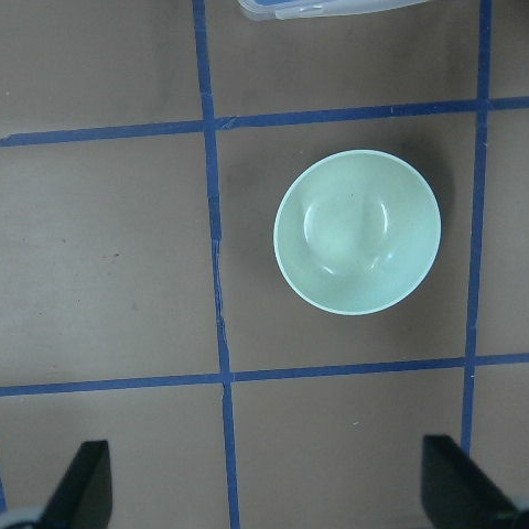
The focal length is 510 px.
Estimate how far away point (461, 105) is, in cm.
44.3
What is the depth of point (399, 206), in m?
0.442
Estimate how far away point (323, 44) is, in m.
0.432
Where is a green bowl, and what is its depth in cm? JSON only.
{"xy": [358, 219], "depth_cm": 46.4}
